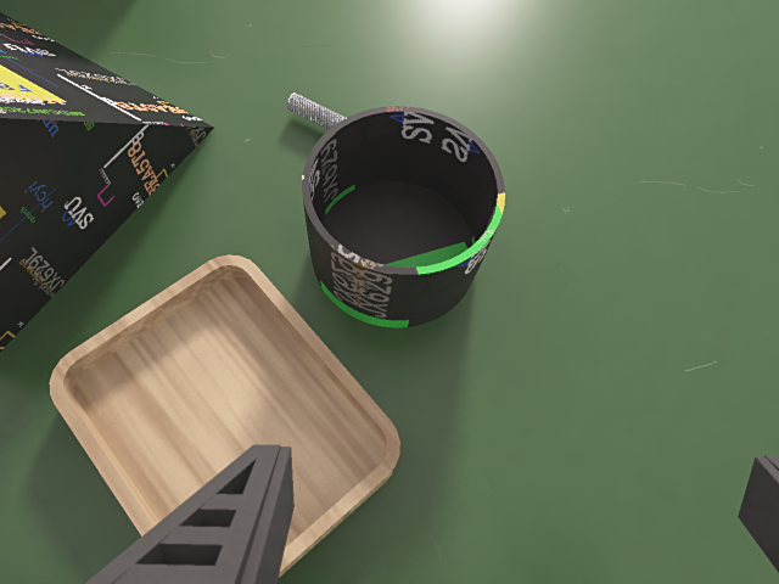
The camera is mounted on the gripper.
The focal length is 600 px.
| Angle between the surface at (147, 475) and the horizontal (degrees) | 0 |
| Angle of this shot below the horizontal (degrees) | 64 |
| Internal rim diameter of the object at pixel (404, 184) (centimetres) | 4.7 |
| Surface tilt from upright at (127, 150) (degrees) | 0 |
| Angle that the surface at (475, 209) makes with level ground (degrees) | 89 |
